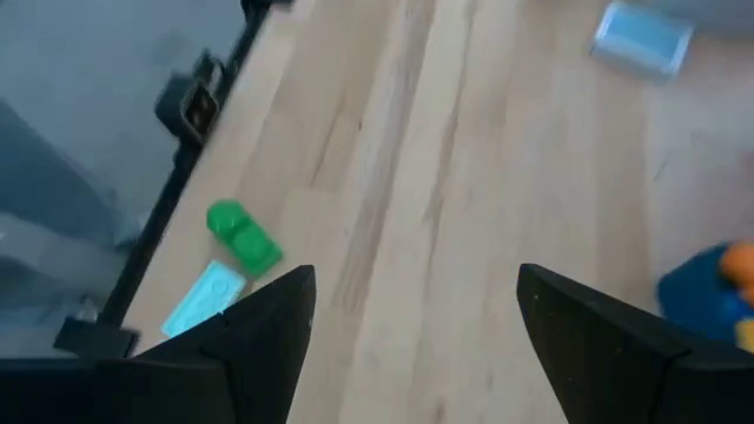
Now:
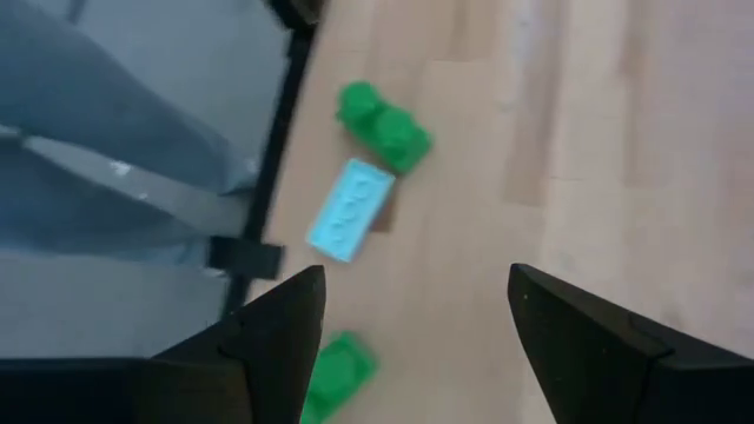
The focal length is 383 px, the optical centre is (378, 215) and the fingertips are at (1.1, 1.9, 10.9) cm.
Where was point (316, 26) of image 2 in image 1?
[203, 146]
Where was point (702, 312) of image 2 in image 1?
[462, 409]
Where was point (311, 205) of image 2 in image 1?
[172, 297]
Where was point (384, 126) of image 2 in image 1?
[240, 242]
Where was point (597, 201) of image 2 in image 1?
[401, 314]
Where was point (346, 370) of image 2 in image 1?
out of view
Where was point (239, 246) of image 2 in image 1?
[98, 327]
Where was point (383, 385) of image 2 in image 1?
out of view
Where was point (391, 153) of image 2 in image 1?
[246, 261]
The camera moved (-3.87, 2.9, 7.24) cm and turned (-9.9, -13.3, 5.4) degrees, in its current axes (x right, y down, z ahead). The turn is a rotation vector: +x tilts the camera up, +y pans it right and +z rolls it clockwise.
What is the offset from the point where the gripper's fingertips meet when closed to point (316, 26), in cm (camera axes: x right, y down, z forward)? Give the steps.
In image 1: (203, 146)
Lens distortion: small
With the camera's turn undone = (203, 146) rotated by (9.9, 13.3, -5.4) degrees = (289, 95)
Shift in y = 95 - 26 = 69 px
Pixels from centre = 95 - 215 = -120 px
Depth = (focal length * move down - pixels from centre * move ahead) / shift = (383 * 2.9 - (-120) * 7.24) / 69 = (1110.7 - (-868.8)) / 69 = 1979.5 / 69 = 28.7 cm
Right of the camera = (x - centre x) * depth / focal length = (316 - 378) * 28.7 / 383 = -4.6 cm
Down from the camera = (y - centre y) * depth / focal length = (26 - 215) * 28.7 / 383 = -14.2 cm
From the fingertips = (right, down, depth) - fingertips = (-4.6, -14.2, 28.7) - (1.1, 1.9, 10.9) = (-5.7, -16.1, 17.8) cm
Between the fingers? no
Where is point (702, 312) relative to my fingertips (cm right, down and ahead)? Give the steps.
In image 1: (462, 409)
Lens distortion: small
With the camera's turn undone = (462, 409) rotated by (9.9, 13.3, -5.4) degrees = (568, 331)
Shift in x = 568 - 702 = -134 px
Pixels from centre = 568 - 378 = 190 px
Depth = (focal length * move right - pixels from centre * move ahead) / shift = (383 * (-3.87) - 190 * 7.24) / (-134) = (-1482.21 - 1375.6) / (-134) = -2857.81 / (-134) = 21.3 cm
Right of the camera: about 18.3 cm
Down from the camera: about 5.5 cm
From the fingertips = (right, down, depth) - fingertips = (18.3, 5.5, 21.3) - (1.1, 1.9, 10.9) = (17.2, 3.6, 10.4) cm
Between the fingers? no
